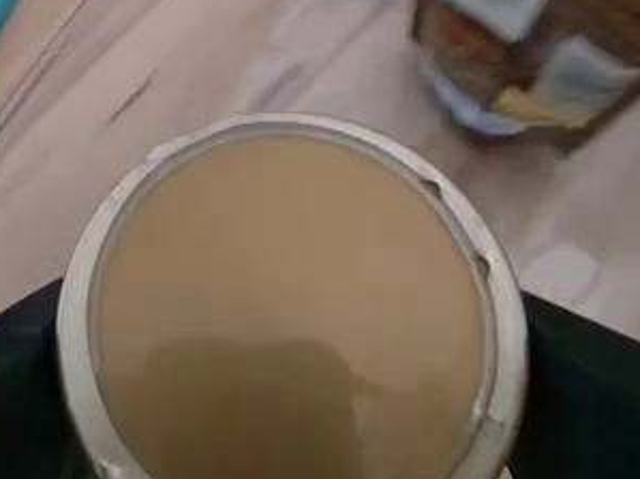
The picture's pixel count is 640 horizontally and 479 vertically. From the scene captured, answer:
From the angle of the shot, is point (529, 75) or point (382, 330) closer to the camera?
point (382, 330)

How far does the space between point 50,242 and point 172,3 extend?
102 mm

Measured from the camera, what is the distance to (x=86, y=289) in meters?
0.085

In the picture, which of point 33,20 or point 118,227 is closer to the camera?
point 118,227

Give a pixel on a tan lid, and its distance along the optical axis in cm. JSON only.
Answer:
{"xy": [290, 317], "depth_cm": 8.7}

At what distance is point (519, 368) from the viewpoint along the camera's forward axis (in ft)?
0.294

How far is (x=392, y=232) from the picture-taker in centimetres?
9.3

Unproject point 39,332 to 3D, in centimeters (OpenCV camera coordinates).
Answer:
(-3.5, 1.2, 8.2)

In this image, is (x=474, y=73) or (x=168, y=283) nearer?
(x=168, y=283)

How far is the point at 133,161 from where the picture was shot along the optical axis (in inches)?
9.35

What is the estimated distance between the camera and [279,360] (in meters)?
0.085

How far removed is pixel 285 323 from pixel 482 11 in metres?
0.121

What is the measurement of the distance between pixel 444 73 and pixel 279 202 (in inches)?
5.13

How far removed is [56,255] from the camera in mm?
229

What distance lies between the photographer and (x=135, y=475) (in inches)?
3.08

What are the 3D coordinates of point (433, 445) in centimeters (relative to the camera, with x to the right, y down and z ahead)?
(1.3, 2.4, 8.4)

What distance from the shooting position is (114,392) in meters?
0.081

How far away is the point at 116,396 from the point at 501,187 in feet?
0.573
